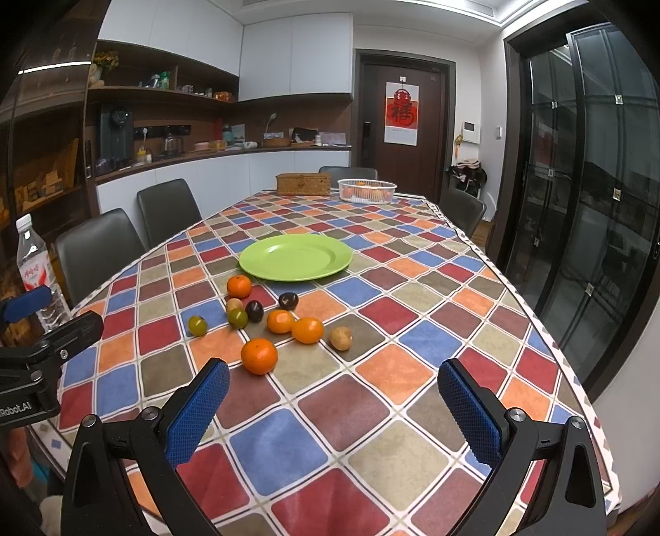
Q1. camera to the spot at (151, 306) distance pls
[cm]
A1. approximately 34.9 cm

Q2. From this vantage point, how far off is the spot at (385, 362)? [cm]
A2. approximately 27.7 cm

Q3. Find the depth of the empty green plate at (295, 257). [cm]
A3. approximately 50.9 cm

